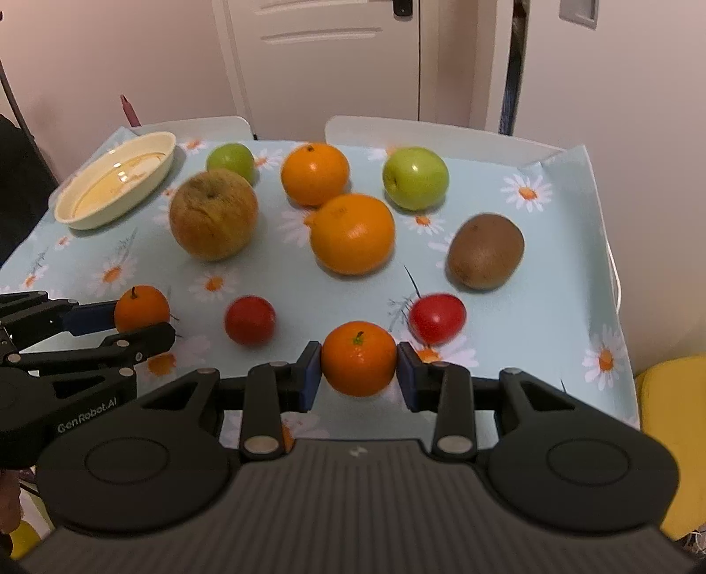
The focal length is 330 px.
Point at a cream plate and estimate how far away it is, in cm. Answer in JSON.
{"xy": [123, 176], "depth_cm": 37.0}
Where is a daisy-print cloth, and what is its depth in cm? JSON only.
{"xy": [550, 323], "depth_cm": 19.2}
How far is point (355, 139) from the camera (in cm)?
34.6
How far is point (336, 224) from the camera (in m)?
0.208
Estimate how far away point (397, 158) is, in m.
0.253
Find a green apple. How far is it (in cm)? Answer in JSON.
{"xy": [415, 176], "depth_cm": 24.5}
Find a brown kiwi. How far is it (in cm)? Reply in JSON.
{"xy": [486, 250], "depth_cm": 19.8}
